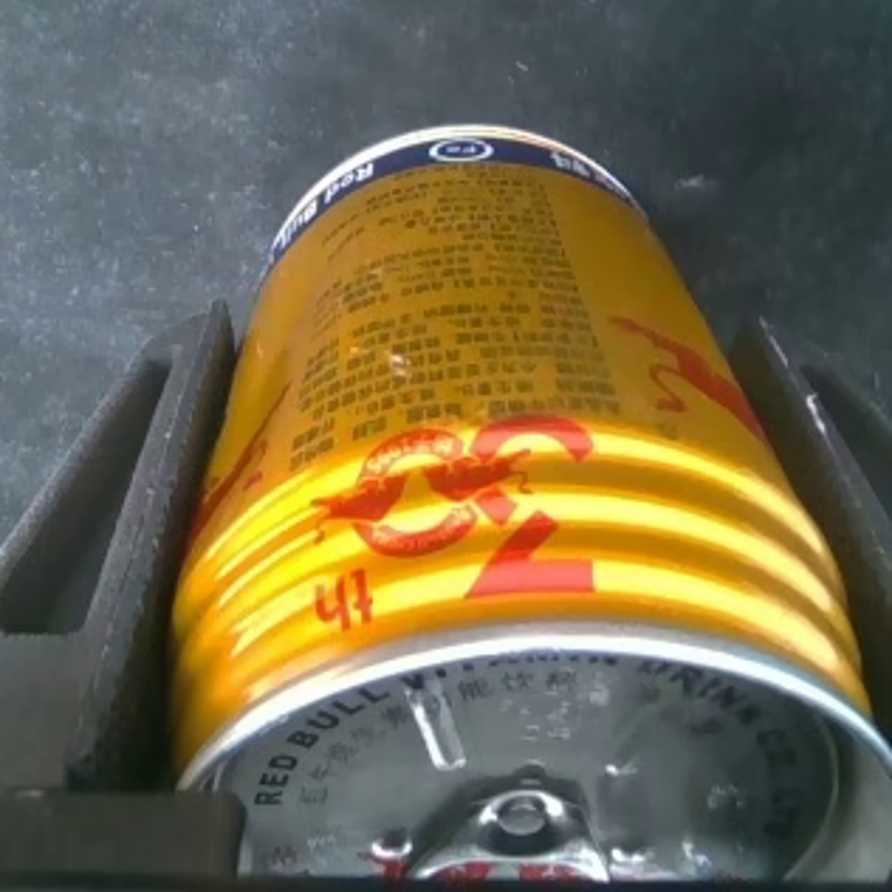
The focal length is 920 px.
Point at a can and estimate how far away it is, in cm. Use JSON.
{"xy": [520, 684], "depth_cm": 7.4}
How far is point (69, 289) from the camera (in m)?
0.141
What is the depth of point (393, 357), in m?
0.091
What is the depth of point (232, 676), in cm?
7.7
